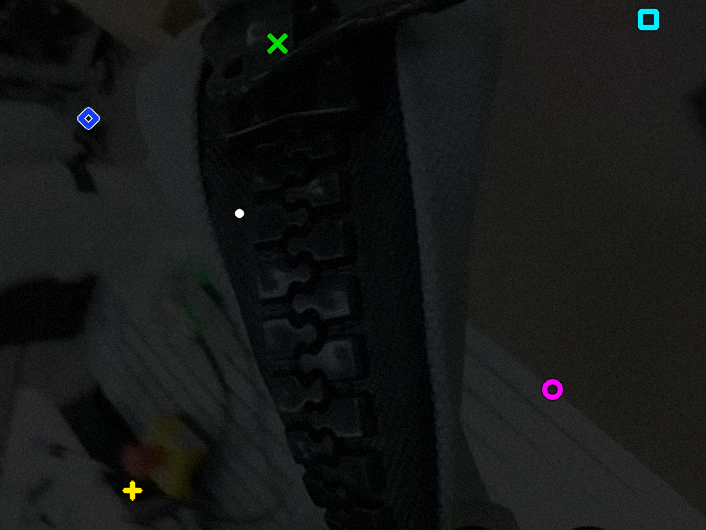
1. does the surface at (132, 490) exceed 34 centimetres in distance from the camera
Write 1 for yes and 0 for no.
1
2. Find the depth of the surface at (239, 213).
Approx. 9.1 centimetres
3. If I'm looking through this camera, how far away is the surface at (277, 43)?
Approx. 8.8 centimetres
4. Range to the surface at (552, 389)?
Approx. 40.2 centimetres
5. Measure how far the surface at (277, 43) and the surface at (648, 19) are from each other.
Approx. 34.8 centimetres
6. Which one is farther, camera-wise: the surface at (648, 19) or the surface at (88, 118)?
The surface at (88, 118)
